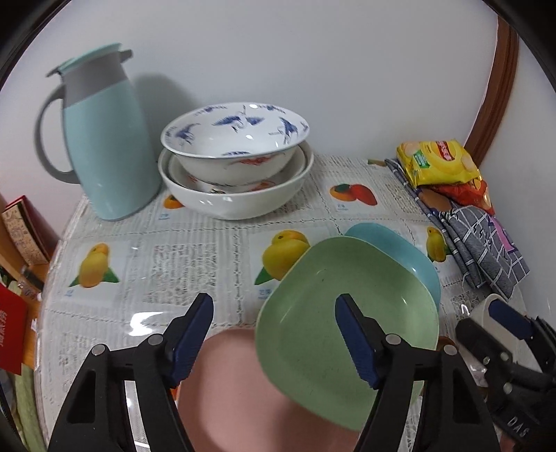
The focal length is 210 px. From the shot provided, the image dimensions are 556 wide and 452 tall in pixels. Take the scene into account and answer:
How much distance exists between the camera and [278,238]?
0.242 meters

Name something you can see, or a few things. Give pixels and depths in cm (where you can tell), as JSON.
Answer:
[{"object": "pink plate", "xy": [236, 389], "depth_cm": 14.6}, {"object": "blue plate", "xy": [399, 250], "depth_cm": 23.0}, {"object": "green square plate", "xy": [312, 313], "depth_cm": 15.7}, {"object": "grey checked cloth", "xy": [486, 250]}, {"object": "pale blue thermos jug", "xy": [104, 139], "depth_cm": 16.6}]

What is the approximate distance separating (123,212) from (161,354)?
0.861 feet

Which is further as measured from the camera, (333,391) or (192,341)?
(333,391)

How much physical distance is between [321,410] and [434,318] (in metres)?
0.119

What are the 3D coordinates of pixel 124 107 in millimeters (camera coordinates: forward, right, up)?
(168, -177, 159)

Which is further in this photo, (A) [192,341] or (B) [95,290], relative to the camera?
(B) [95,290]

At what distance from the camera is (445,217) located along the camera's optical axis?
0.271 metres

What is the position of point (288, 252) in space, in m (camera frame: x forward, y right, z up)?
(0.232, 0.015, -0.011)

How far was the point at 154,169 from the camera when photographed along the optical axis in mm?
266

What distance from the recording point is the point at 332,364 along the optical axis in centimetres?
13.6

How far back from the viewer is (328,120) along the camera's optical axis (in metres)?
0.343

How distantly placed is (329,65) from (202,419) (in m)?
0.487

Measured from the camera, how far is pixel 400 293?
0.162 meters

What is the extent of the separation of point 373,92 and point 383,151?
143 mm

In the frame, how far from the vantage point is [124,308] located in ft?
0.576

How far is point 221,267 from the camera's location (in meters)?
0.219

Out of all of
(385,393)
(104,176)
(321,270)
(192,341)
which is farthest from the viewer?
(104,176)
